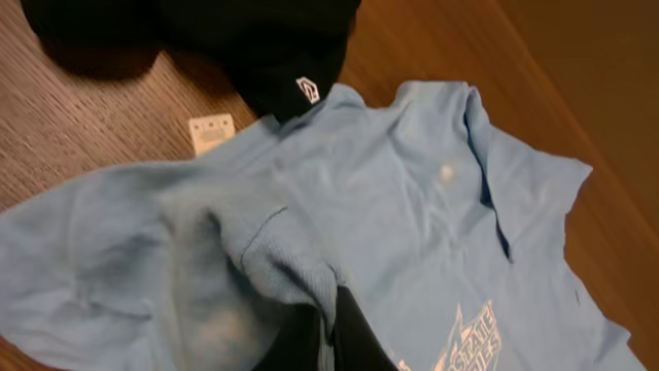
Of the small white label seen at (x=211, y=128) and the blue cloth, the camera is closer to the small white label.
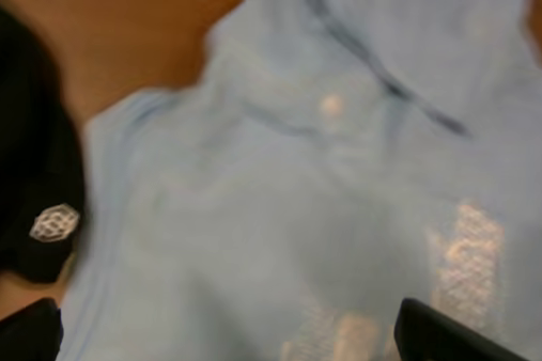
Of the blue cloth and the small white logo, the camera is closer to the small white logo.
